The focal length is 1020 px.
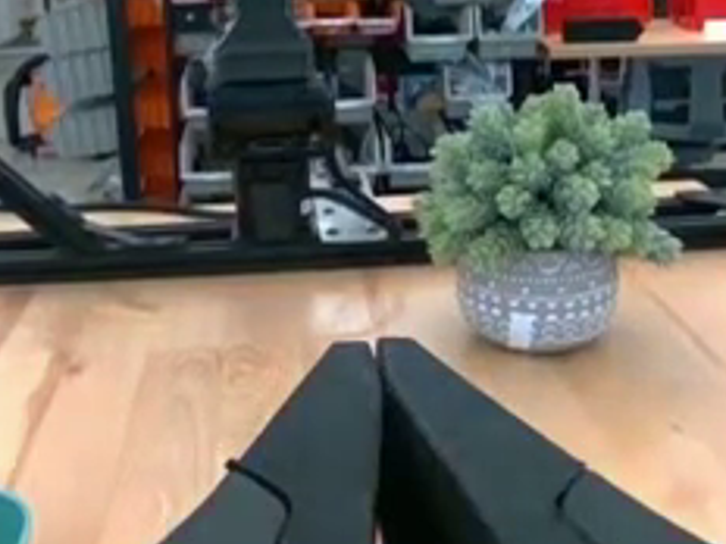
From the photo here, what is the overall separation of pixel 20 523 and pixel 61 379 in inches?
9.18

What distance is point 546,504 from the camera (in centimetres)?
6.9

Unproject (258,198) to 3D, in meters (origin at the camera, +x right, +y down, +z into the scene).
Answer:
(-0.078, -0.054, 0.732)

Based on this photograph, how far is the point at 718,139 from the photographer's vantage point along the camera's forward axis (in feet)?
9.917

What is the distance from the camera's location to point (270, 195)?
0.732 meters

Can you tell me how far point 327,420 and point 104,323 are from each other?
58.6 cm

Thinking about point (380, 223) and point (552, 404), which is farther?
point (380, 223)

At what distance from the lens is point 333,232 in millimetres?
750

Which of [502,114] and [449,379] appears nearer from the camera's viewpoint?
[449,379]

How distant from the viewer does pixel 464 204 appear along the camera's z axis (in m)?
0.555

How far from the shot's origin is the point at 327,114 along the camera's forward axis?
70.9 centimetres

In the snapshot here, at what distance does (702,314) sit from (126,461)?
0.360 metres

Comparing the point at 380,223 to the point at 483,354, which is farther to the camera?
the point at 380,223

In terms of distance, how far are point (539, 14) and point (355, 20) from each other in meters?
0.390

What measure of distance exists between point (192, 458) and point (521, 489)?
0.432 meters

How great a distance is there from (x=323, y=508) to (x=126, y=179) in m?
2.598

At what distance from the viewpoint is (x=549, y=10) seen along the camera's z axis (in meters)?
2.280

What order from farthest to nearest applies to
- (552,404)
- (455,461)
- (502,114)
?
(502,114) → (552,404) → (455,461)

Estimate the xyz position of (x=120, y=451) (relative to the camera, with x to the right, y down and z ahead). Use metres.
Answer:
(-0.120, 0.088, 0.494)

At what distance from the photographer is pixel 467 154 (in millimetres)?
564

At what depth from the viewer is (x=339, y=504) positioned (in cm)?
6.8

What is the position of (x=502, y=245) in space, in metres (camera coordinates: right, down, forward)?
(0.073, -0.015, 0.546)

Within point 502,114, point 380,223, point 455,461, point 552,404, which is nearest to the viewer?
point 455,461
